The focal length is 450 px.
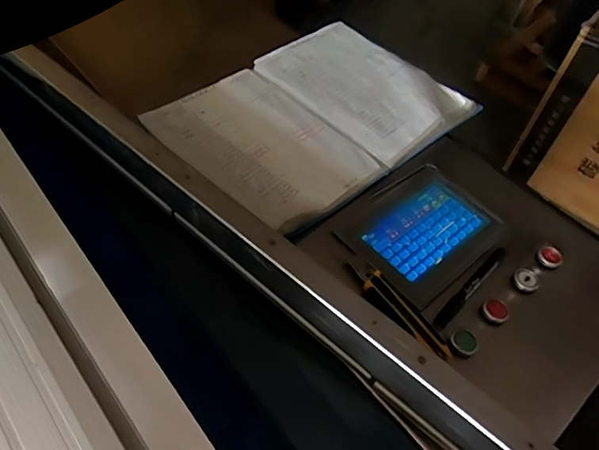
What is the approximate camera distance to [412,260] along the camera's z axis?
0.554 m

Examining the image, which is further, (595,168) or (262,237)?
(595,168)

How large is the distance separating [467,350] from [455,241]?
0.496 ft

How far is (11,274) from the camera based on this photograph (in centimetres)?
36.8

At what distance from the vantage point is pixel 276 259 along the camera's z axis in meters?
0.437

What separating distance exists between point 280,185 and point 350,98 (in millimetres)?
219

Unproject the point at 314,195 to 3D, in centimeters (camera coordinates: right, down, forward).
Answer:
(2.0, -3.9, 59.5)

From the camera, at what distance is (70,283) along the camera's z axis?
1.604 feet

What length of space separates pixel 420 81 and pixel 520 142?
1.099m

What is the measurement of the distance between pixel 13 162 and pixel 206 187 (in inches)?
11.92

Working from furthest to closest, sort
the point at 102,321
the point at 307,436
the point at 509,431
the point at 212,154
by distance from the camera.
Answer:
1. the point at 212,154
2. the point at 102,321
3. the point at 307,436
4. the point at 509,431

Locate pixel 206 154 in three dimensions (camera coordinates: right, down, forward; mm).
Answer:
(-130, -98, 631)

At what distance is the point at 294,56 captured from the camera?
78.4 centimetres

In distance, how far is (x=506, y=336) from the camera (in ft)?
1.631

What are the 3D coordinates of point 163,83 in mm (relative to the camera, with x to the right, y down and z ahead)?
(-295, -307, 985)

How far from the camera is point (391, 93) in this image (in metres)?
0.732

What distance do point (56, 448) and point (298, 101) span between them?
564 millimetres

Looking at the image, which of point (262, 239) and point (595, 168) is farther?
point (595, 168)

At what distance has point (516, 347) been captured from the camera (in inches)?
19.35

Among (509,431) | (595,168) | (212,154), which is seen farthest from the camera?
(595,168)

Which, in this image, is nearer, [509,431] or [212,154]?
[509,431]

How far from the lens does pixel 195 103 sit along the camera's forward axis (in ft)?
2.288

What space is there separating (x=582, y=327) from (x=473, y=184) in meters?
0.229
